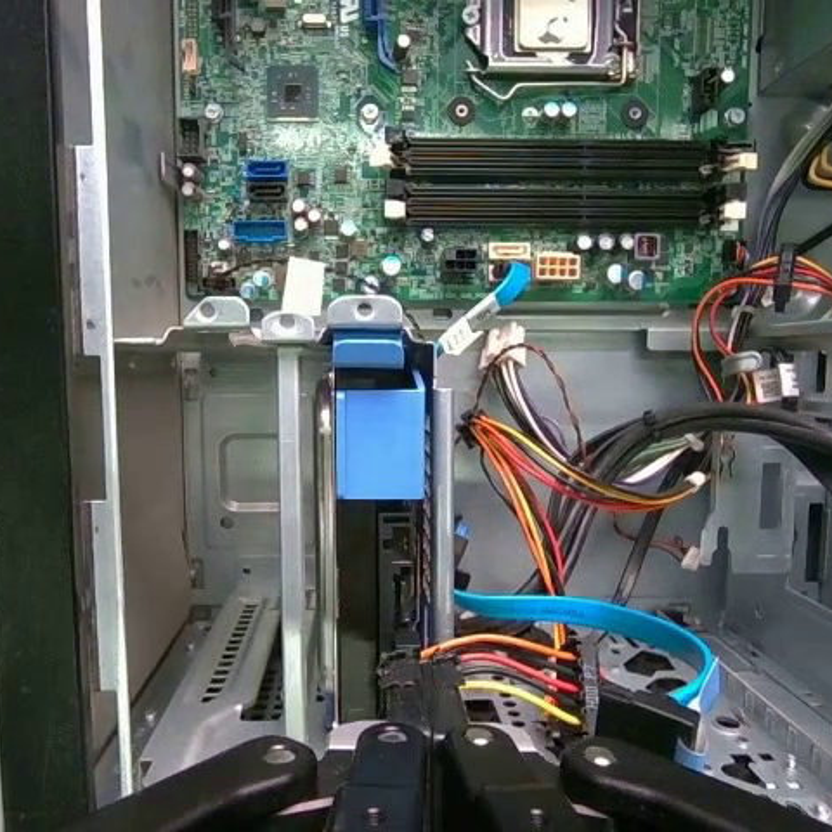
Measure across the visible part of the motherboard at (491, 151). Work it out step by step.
Physical size ~ 23.9 cm
Edge pixels: (179, 151), (749, 151)
Size in pixels = 749 - 179 = 570 px
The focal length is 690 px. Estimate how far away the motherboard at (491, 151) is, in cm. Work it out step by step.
Distance from the camera = focal length * physical size / size in pixels = 690 * 23.9 / 570 = 28.9 cm
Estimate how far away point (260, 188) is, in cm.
29.4
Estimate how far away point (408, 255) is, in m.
0.300
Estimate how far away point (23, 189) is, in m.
0.142
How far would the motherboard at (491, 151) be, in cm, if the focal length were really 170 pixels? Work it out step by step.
Distance from the camera = focal length * physical size / size in pixels = 170 * 23.9 / 570 = 7.1 cm
